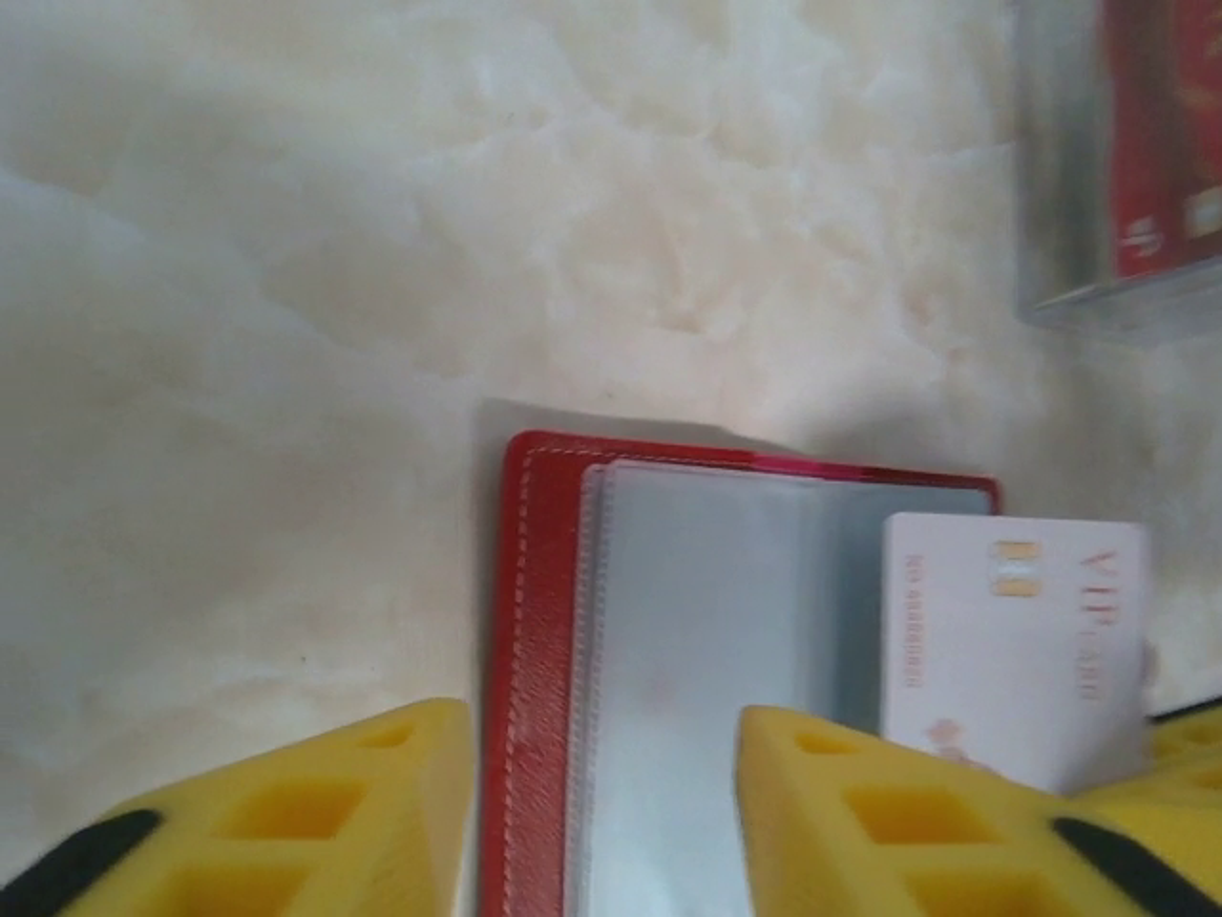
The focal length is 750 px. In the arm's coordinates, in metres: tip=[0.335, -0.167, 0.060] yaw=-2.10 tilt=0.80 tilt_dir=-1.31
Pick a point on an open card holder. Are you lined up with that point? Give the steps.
Open card holder: pixel (726, 631)
Where the gripper would land if lowered straight down: (451, 677)
Offset right in the image ≈ 0.062 m
Offset up in the image ≈ 0.004 m
Image right, in the arm's axes = (cos(yaw), sin(yaw)) = (cos(-2.10), sin(-2.10)) = (-0.505, -0.863)
Image up, in the arm's axes = (-sin(yaw), cos(yaw)) = (0.863, -0.505)
Move = offset right × image right + offset up × image up = 0.062 × (-0.505, -0.863) + 0.004 × (0.863, -0.505) = (-0.028, -0.056) m
New position = tip + move = (0.335, -0.167) + (-0.028, -0.056) = (0.307, -0.223) m
Length of the move = √((-0.028)² + (-0.056)²) = 0.063 m
Lined up (within 0.02 m)? 0.063 ≥ 0.02, so no
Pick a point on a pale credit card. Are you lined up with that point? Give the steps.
Pale credit card: pixel (1012, 640)
Where the gripper would land if lowered straight down: (451, 677)
Offset right in the image ≈ 0.102 m
Offset up in the image ≈ 0.004 m
Image right, in the arm's axes = (cos(yaw), sin(yaw)) = (cos(-2.10), sin(-2.10)) = (-0.505, -0.863)
Image up, in the arm's axes = (-sin(yaw), cos(yaw)) = (0.863, -0.505)
Move = offset right × image right + offset up × image up = 0.102 × (-0.505, -0.863) + 0.004 × (0.863, -0.505) = (-0.048, -0.090) m
New position = tip + move = (0.335, -0.167) + (-0.048, -0.090) = (0.287, -0.257) m
Length of the move = √((-0.048)² + (-0.090)²) = 0.102 m
Lined up (within 0.02 m)? 0.102 ≥ 0.02, so no
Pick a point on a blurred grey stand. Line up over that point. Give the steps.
Blurred grey stand: pixel (1108, 306)
Where the gripper would land if lowered straight down: (451, 677)
Offset right in the image ≈ 0.202 m
Offset up in the image ≈ 0.095 m
Image right, in the arm's axes = (cos(yaw), sin(yaw)) = (cos(-2.10), sin(-2.10)) = (-0.505, -0.863)
Image up, in the arm's axes = (-sin(yaw), cos(yaw)) = (0.863, -0.505)
Move = offset right × image right + offset up × image up = 0.202 × (-0.505, -0.863) + 0.095 × (0.863, -0.505) = (-0.020, -0.222) m
New position = tip + move = (0.335, -0.167) + (-0.020, -0.222) = (0.315, -0.389) m
Length of the move = √((-0.020)² + (-0.222)²) = 0.223 m
Already lined up (within 0.02 m)? 0.223 ≥ 0.02, so no
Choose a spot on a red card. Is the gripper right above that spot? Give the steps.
Red card: pixel (1146, 172)
Where the gripper would land if lowered straight down: (451, 677)
Offset right in the image ≈ 0.181 m
Offset up in the image ≈ 0.124 m
Image right, in the arm's axes = (cos(yaw), sin(yaw)) = (cos(-2.10), sin(-2.10)) = (-0.505, -0.863)
Image up, in the arm's axes = (-sin(yaw), cos(yaw)) = (0.863, -0.505)
Move = offset right × image right + offset up × image up = 0.181 × (-0.505, -0.863) + 0.124 × (0.863, -0.505) = (0.016, -0.219) m
New position = tip + move = (0.335, -0.167) + (0.016, -0.219) = (0.351, -0.386) m
Length of the move = √(0.016² + (-0.219)²) = 0.220 m
Lined up (within 0.02 m)? 0.220 ≥ 0.02, so no
